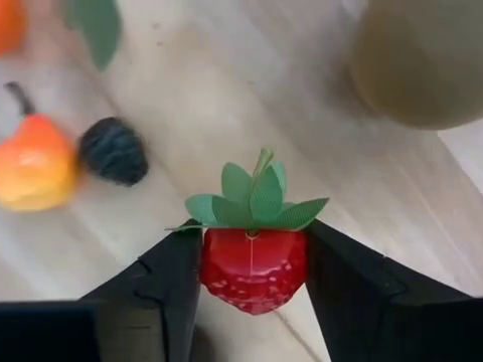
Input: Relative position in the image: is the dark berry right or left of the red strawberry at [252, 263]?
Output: left
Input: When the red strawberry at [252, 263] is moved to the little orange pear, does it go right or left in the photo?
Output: left
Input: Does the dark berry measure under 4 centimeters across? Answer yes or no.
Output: yes
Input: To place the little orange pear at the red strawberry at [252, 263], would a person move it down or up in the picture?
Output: down
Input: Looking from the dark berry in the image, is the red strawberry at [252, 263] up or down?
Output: down
